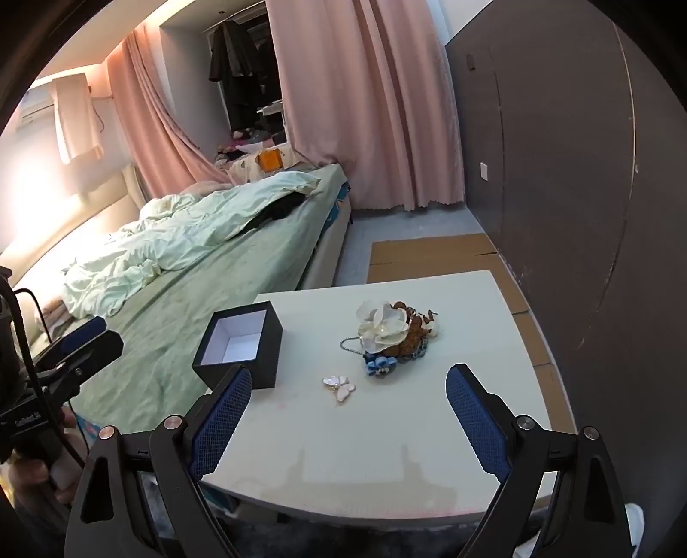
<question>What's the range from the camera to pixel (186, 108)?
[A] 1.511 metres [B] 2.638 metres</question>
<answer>A</answer>
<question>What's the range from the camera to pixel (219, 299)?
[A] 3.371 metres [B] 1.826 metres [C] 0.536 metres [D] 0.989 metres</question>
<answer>C</answer>
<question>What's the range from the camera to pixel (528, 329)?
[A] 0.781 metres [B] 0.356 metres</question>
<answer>A</answer>
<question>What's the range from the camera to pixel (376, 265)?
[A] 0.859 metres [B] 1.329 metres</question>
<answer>B</answer>
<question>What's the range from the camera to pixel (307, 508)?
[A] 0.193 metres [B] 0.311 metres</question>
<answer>A</answer>
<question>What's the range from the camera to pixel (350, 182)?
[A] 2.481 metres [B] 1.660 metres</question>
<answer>B</answer>
